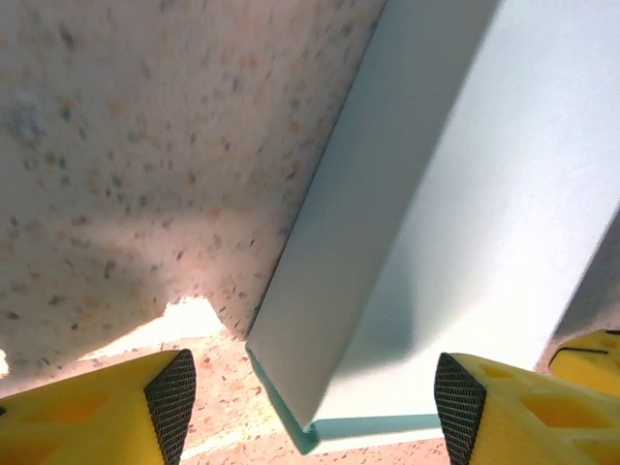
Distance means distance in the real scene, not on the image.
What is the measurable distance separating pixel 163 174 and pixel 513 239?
96mm

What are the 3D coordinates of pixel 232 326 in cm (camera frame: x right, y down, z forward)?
(-2.4, 3.0, 11.8)

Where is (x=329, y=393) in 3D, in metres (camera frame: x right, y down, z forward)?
(0.005, 0.039, 0.091)

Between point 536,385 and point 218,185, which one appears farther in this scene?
point 218,185

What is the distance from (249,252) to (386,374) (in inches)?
2.01

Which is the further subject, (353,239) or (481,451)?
(353,239)

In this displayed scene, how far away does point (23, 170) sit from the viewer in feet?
0.260

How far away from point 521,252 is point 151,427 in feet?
0.343

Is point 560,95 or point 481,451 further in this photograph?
point 560,95

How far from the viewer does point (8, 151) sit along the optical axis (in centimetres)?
7.7

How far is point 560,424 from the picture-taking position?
0.226 feet

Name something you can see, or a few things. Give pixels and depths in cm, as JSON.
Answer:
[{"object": "box", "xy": [455, 194], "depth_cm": 8.9}]

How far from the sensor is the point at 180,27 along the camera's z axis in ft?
0.280

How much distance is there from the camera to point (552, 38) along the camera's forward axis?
0.088 metres

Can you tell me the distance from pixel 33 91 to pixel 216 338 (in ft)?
0.258

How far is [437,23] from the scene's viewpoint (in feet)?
0.295

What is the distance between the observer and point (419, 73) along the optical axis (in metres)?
0.091

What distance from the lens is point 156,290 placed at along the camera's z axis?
102mm
